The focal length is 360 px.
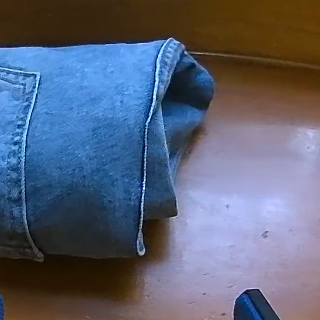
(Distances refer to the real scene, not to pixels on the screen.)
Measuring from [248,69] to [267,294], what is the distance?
199 millimetres

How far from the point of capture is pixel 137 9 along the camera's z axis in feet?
0.942

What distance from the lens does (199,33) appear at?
0.992 ft

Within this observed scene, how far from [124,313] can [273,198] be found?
0.121 m

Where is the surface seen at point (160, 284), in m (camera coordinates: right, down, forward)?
(0.001, 0.070, 0.195)

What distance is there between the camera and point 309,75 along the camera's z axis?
1.026 feet

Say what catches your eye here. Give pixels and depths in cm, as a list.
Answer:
- jeans (8,150): 16.7 cm

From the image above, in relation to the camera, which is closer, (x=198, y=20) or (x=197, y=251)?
(x=197, y=251)

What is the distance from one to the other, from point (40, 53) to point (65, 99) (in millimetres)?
50

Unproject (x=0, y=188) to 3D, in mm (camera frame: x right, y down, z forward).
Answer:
(-77, 13, 162)

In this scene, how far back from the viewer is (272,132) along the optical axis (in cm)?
26.6

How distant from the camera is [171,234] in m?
0.214

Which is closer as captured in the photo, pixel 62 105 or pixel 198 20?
pixel 62 105

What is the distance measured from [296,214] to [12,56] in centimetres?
20.7

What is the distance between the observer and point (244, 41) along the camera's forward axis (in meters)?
0.304

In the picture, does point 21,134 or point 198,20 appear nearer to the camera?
point 21,134

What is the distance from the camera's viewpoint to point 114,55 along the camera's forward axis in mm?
199

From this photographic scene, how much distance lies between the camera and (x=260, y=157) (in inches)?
9.86
